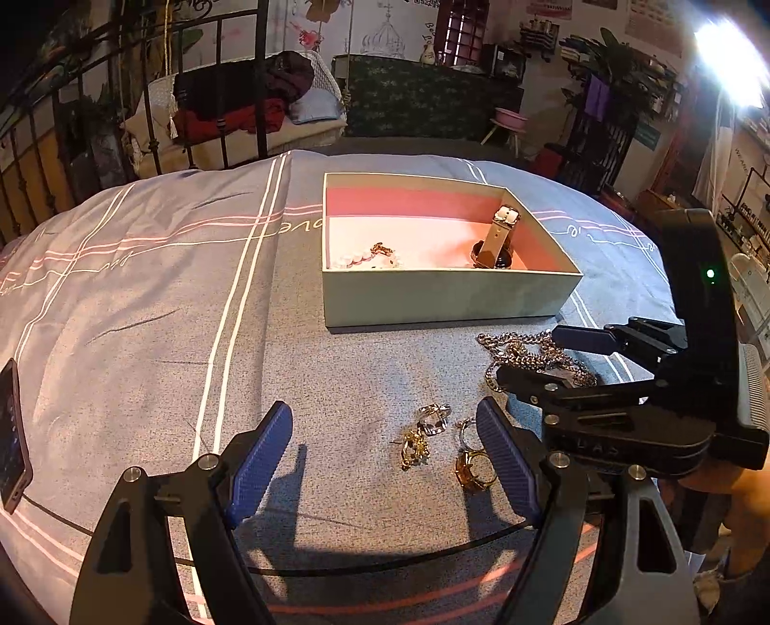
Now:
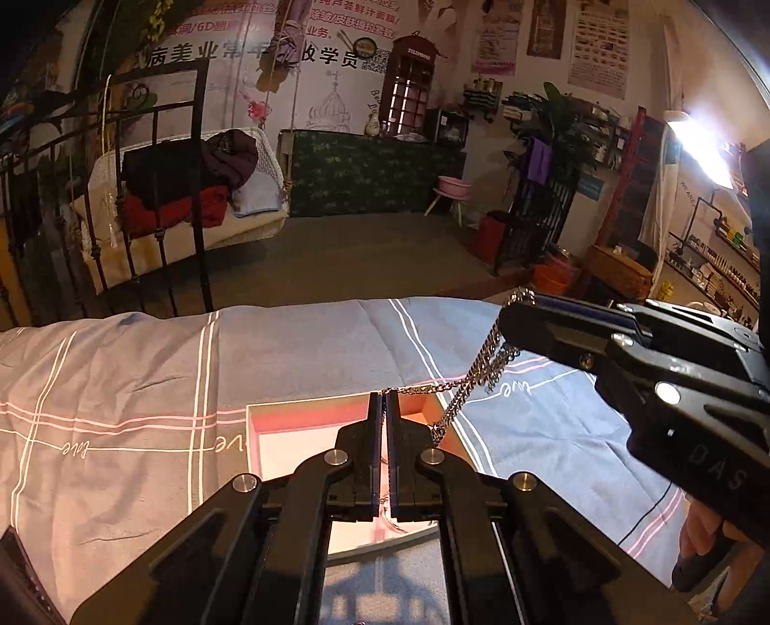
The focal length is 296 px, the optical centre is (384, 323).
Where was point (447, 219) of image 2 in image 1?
[503, 151]
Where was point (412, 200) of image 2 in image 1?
[468, 128]
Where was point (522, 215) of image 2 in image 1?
[578, 152]
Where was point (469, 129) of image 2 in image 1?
[526, 67]
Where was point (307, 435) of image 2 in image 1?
[380, 220]
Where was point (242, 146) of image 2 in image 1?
[298, 66]
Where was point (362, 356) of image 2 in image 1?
hidden
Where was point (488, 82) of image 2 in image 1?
[544, 23]
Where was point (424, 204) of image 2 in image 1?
[481, 133]
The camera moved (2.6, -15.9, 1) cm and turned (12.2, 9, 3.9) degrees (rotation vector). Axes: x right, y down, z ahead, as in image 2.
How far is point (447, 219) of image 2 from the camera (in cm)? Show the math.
In image 1: (503, 151)
Lens distortion: too large to triangulate
Depth ≈ 286.5 cm
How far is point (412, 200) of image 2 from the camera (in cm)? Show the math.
In image 1: (468, 128)
Lens distortion: too large to triangulate
Depth ≈ 274.7 cm
